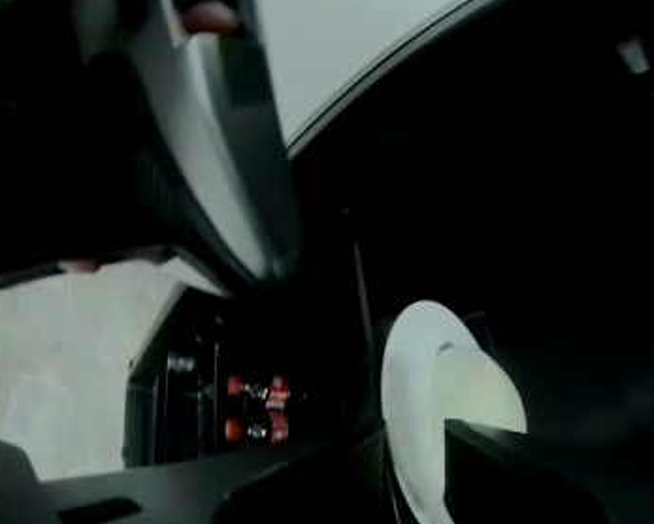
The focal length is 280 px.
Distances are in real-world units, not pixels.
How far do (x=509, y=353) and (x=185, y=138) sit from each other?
1.151 feet

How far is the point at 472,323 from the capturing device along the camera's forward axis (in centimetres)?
32.3

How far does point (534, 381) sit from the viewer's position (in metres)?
0.244

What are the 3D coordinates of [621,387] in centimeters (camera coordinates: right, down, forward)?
(28.9, 12.5, 17.1)

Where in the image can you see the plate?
(425, 400)

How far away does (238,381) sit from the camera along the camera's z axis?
17.47 inches

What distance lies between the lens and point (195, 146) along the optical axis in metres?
0.068

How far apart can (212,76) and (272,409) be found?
466 mm

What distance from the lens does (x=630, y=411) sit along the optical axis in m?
0.155

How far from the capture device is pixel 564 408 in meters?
0.209

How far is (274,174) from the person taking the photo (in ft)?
0.272

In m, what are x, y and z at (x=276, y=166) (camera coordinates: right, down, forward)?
(-0.015, -0.027, 0.083)

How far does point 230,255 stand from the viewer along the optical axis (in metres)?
0.086
